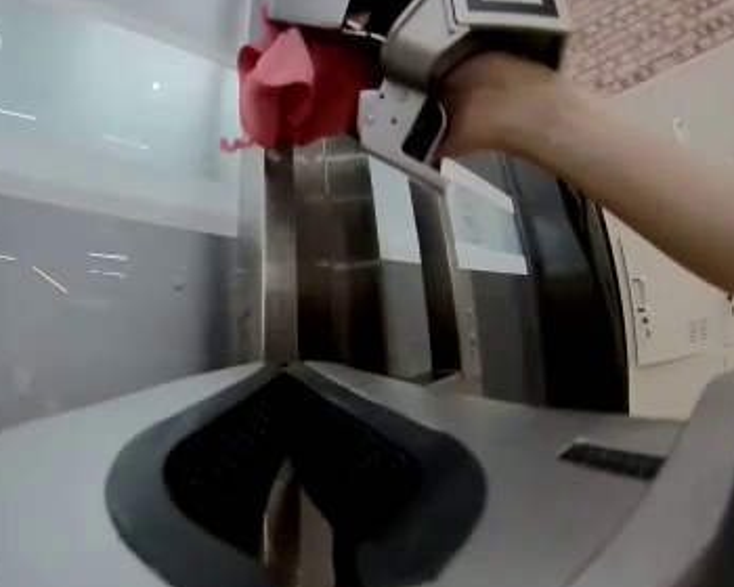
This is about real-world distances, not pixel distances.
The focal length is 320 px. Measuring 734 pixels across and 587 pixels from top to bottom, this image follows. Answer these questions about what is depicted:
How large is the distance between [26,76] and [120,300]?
0.199 metres

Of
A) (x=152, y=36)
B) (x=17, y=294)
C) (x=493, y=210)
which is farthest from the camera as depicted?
(x=493, y=210)

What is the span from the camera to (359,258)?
1.186 ft

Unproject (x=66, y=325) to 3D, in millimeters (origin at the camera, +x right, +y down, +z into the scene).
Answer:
(-191, 35, 151)

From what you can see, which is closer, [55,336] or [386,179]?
[55,336]

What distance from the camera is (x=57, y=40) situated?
0.119 meters

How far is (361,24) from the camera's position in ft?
0.493

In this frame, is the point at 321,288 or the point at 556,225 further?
the point at 556,225

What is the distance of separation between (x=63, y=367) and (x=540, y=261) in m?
1.125

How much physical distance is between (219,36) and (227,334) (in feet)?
1.031

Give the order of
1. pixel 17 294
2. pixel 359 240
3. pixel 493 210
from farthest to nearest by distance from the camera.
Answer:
pixel 493 210
pixel 359 240
pixel 17 294

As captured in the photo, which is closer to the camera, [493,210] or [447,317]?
[447,317]

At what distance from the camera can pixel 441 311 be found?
1.258 feet

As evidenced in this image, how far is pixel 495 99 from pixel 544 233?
965mm

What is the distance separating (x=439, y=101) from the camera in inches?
6.21

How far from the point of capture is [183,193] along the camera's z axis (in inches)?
8.47

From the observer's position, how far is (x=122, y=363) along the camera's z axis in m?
0.181

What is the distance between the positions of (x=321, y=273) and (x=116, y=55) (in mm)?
289

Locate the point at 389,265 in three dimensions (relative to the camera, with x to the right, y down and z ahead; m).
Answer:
(0.028, -0.034, 0.402)

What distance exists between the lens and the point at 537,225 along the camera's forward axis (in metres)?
0.992

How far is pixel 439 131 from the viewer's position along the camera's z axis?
0.162 meters

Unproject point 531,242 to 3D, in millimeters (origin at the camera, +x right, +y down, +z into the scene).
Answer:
(518, -139, 996)

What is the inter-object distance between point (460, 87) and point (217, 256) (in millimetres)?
213
